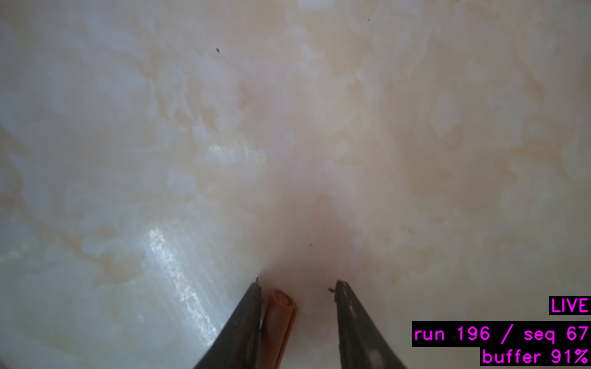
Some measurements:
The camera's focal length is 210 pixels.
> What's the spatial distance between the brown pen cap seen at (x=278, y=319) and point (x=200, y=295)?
3.7 cm
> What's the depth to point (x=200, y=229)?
9.5 cm
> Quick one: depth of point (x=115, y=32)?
9.1 cm
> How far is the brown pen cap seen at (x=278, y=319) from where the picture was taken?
9.4 cm
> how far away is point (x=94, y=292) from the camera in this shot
9.3 cm
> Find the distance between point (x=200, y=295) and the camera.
9.6 cm
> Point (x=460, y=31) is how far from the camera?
10.2 cm
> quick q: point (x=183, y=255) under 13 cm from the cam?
yes
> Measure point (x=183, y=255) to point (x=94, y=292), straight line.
4.1 cm
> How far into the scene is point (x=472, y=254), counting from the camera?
10.5 cm
